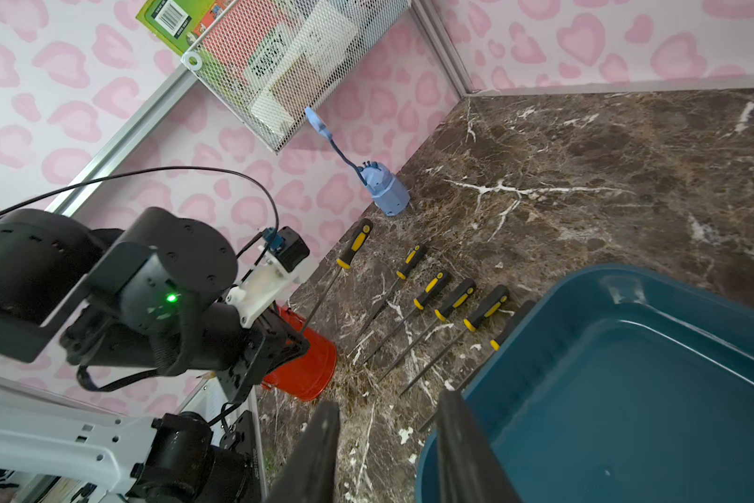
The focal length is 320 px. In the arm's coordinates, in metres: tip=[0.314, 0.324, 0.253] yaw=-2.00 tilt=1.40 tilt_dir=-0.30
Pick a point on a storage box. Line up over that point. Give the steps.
Storage box: pixel (664, 394)
Spot straight below the gripper: below the image
Gap right in the image: about 0.090 m
Gap up in the image: about 0.075 m
Image right, in the arm's axes = (cos(yaw), sin(yaw)) = (cos(-2.00), sin(-2.00)) = (-0.416, -0.909)
Image up, in the arm's axes = (-sin(yaw), cos(yaw)) = (0.909, -0.416)
Move = gap right * image right + gap up * image up = 0.090 * (-0.416, -0.909) + 0.075 * (0.909, -0.416) = (0.031, -0.113) m
Goal = tip + move = (0.314, 0.324) + (0.031, -0.113) = (0.345, 0.211) m
Length of the move = sqrt(0.031^2 + (-0.113)^2) = 0.117 m
Lined up before moving (within 0.02 m)? 0.117 >= 0.02, so no
